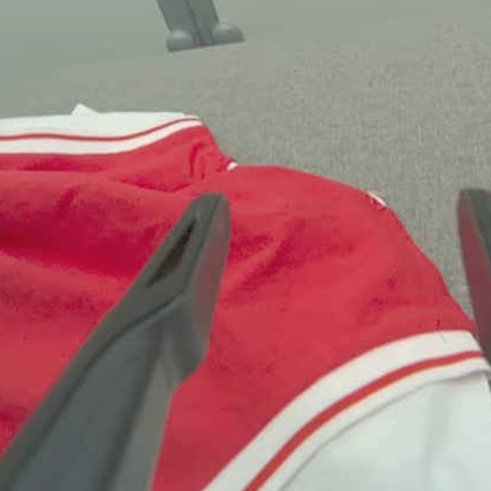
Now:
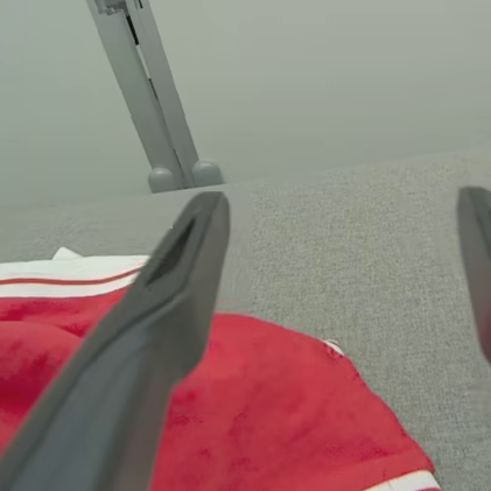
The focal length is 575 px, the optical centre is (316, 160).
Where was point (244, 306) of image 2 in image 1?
[279, 161]
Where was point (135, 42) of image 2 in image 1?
out of view
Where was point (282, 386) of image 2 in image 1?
[327, 245]
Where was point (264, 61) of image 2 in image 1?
out of view
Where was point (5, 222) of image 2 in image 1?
[18, 81]
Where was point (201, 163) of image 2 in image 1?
[221, 25]
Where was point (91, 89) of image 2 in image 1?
out of view
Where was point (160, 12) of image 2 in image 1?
out of view
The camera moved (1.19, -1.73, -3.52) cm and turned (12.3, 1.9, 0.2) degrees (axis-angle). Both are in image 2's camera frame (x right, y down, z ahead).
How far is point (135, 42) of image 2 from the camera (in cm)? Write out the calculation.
In image 1: out of view, so can't triangulate
Depth ≈ 75.7 cm
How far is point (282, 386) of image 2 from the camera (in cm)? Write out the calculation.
In image 1: (327, 245)
Lens distortion: small
Corrected for the turn = (327, 245) rotated by (-12.3, -1.9, -0.2) degrees = (308, 377)
Shift in x = 308 - 282 = 26 px
Pixels from centre = 308 - 316 = -8 px
Depth = (focal length × move right - pixels from centre × move ahead) / shift = (575 × 1.19 - (-8) × (-3.52)) / 26 = (684.25 - 28.16) / 26 = 656.09 / 26 = 25.2 cm
